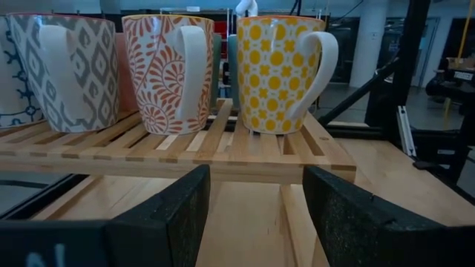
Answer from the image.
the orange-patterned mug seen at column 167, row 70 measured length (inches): 4.1
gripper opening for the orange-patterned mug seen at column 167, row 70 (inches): 2.9
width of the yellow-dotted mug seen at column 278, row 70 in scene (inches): 3.6
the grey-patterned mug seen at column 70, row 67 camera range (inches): 8.0
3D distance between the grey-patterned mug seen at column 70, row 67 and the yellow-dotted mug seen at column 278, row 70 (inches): 7.0
